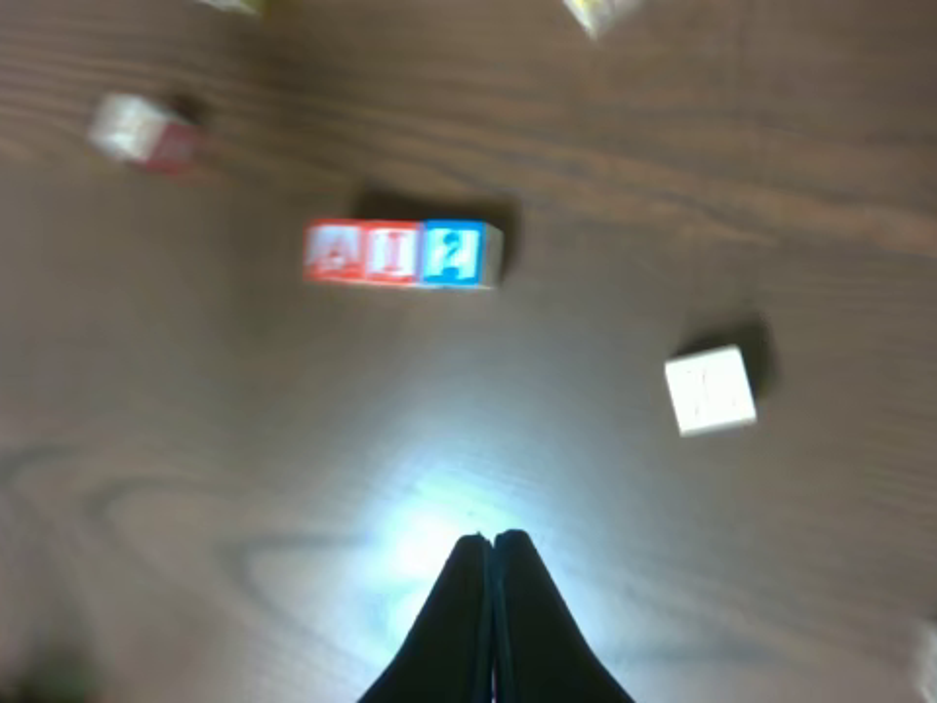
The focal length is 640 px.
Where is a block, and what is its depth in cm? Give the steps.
Position in the image: (709, 381)
Opposite edges: (672, 401), (747, 382)
Size in the image = √((747 − 672)² + (401 − 382)²) = 77 px
True size ≈ 3.0 cm
Depth = focal length × true size / size in the image = 640 × 3.0 / 77 = 24.9 cm
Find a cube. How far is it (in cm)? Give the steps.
Position in the image: (461, 250)
Opposite edges: (422, 254), (500, 254)
Size in the image = 500 − 422 = 78 px
True size ≈ 3.7 cm
Depth = focal length × true size / size in the image = 640 × 3.7 / 78 = 30.4 cm
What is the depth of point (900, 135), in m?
0.254
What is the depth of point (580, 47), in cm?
29.4
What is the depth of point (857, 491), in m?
0.265
